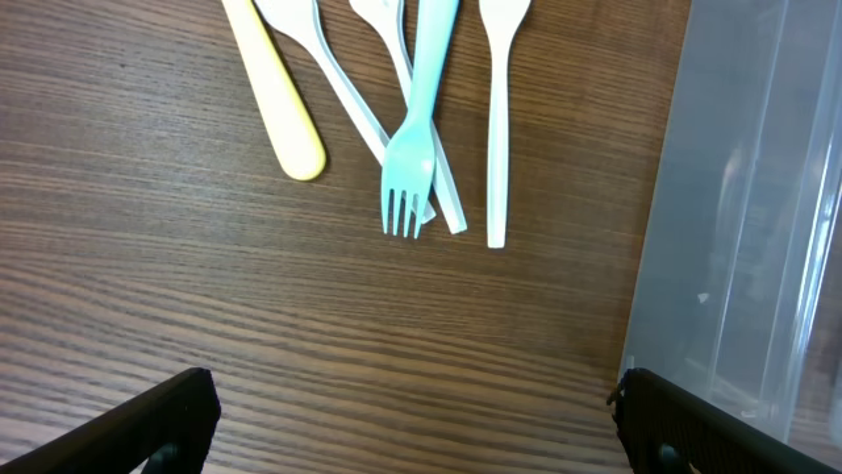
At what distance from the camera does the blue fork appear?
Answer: 8.2 in.
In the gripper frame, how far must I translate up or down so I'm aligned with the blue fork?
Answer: Up 0.7 in.
